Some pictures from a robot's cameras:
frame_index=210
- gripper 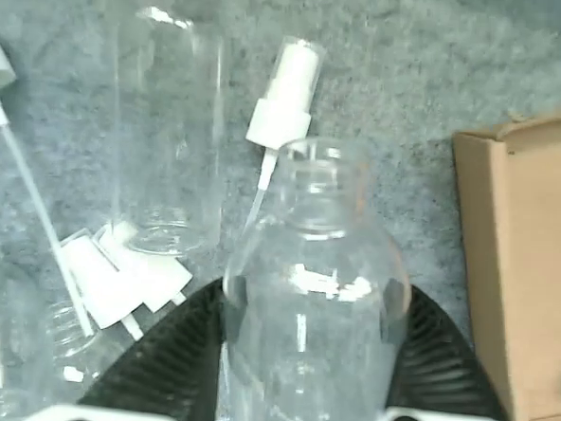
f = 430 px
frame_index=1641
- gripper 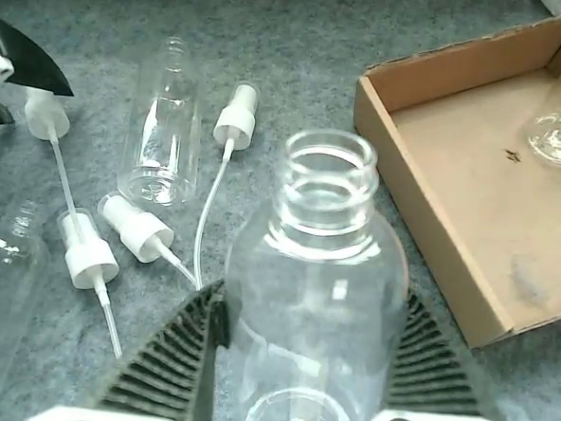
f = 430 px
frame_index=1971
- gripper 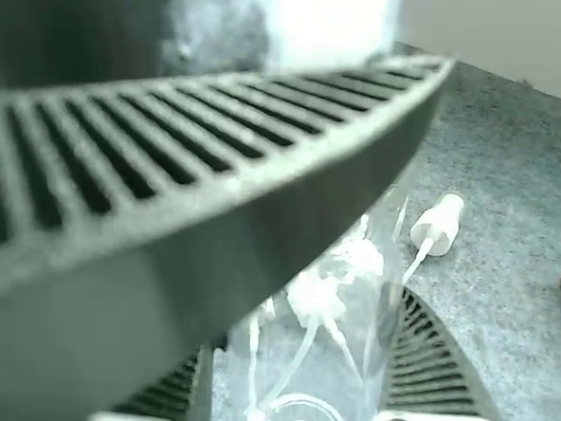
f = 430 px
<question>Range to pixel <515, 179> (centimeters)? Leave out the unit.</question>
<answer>29.6</answer>
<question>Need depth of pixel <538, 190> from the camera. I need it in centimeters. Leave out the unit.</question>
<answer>29.1</answer>
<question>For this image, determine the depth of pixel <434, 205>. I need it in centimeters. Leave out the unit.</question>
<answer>27.2</answer>
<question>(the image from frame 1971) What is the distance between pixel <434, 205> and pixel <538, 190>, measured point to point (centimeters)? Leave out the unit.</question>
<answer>8.2</answer>
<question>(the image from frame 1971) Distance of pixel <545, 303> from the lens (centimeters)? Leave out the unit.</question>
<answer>23.0</answer>
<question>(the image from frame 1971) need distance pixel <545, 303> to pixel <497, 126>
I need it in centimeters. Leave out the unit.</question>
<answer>15.9</answer>
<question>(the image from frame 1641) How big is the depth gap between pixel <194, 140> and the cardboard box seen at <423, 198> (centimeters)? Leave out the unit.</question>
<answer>6.7</answer>
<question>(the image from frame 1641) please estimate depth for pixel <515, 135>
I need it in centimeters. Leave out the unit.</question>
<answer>26.7</answer>
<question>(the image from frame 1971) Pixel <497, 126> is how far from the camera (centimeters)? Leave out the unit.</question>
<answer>33.4</answer>
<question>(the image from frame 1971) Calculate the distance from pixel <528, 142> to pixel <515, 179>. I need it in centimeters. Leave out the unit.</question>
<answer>5.0</answer>
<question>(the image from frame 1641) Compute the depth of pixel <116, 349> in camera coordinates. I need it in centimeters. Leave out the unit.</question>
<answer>21.7</answer>
